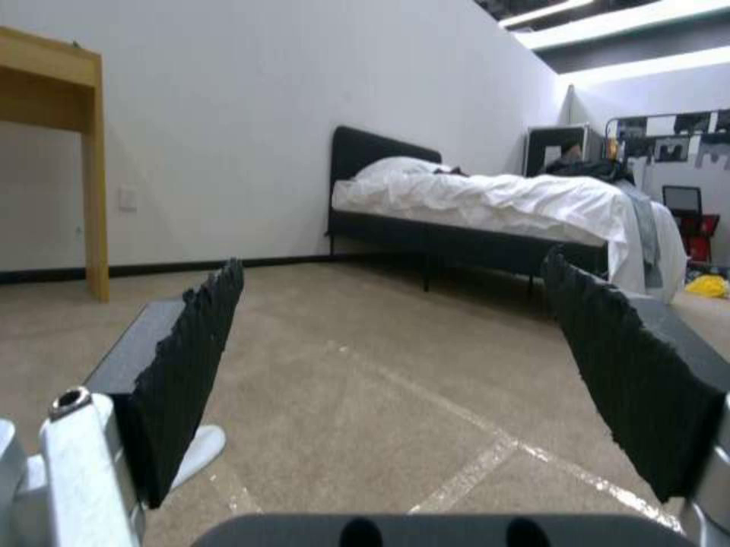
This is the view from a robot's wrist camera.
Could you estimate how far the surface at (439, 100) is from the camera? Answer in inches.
Approximately 151.5 in.
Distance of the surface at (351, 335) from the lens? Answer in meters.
Approximately 1.493 m.
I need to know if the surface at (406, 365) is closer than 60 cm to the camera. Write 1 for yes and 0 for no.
0
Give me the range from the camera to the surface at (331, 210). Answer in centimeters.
Approximately 297.0 cm.
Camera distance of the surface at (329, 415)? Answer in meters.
Approximately 0.943 m.
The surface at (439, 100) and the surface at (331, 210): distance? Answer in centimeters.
Approximately 167.6 cm.
